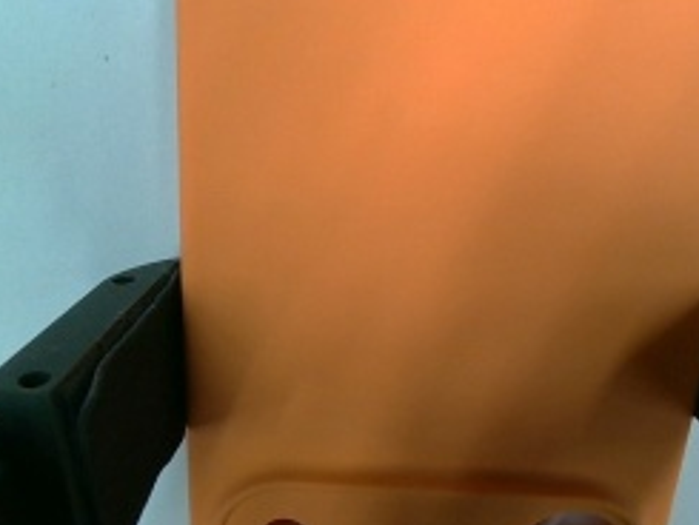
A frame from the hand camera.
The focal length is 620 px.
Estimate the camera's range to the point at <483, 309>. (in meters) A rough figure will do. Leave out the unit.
0.08
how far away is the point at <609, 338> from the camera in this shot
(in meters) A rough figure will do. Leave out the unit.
0.08
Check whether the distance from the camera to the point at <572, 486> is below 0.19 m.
yep
